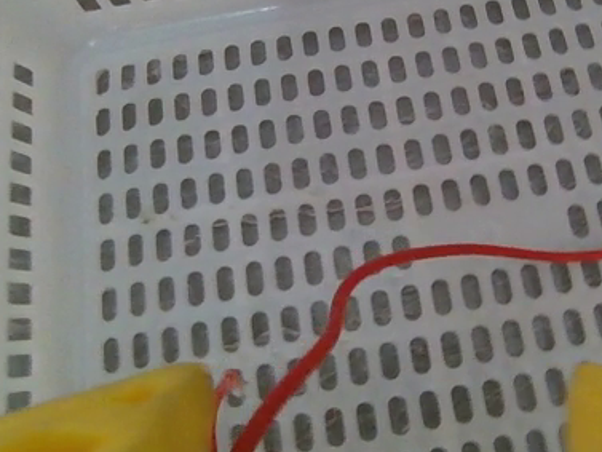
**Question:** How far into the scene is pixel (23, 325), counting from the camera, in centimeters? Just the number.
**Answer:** 19.6

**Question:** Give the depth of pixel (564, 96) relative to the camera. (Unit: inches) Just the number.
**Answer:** 7.7

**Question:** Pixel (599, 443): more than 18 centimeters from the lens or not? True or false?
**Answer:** false

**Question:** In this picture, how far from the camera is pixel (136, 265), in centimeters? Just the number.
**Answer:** 21.1

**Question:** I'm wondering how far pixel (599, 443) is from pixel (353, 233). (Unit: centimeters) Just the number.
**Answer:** 12.4

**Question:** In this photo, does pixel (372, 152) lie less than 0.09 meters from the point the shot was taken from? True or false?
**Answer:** false

